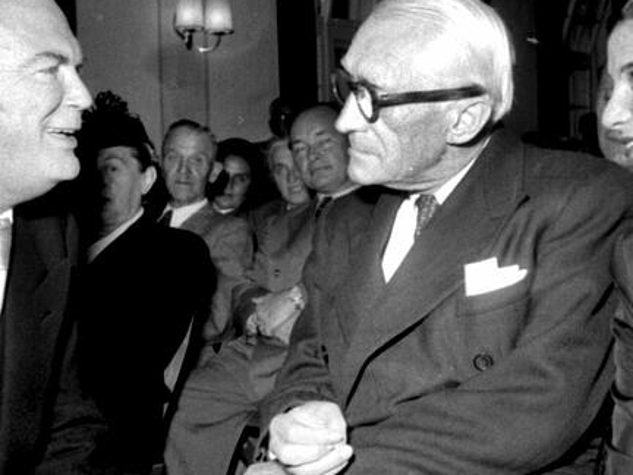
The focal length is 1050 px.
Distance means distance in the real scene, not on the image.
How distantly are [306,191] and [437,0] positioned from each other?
309cm

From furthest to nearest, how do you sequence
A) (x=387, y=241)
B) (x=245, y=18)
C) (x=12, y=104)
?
(x=245, y=18)
(x=387, y=241)
(x=12, y=104)

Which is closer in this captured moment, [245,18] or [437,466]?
[437,466]

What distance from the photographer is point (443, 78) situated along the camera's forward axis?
7.54ft

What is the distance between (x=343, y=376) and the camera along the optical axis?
2315mm

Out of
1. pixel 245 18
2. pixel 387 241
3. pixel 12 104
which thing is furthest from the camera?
pixel 245 18

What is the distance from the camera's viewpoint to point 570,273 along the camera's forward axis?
2149mm

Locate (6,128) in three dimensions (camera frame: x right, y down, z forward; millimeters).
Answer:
(-588, -208, 2038)

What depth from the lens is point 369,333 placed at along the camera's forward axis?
7.47 feet

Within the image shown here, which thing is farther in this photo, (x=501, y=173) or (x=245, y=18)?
(x=245, y=18)

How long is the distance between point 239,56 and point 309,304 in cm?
779

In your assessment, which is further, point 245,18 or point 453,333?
point 245,18

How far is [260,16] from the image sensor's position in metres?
10.3

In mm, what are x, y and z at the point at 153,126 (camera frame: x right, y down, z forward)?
(-1447, -983, 9439)

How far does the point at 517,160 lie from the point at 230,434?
158cm

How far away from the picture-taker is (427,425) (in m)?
2.10

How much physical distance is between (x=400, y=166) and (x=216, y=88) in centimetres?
772

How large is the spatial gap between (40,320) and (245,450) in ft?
4.39

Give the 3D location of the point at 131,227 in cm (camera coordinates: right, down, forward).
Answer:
(-64, -3, 368)

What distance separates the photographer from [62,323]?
2.26 metres

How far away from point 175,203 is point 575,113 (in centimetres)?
1026

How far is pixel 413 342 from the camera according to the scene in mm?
2246

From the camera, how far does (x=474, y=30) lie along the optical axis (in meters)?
2.30
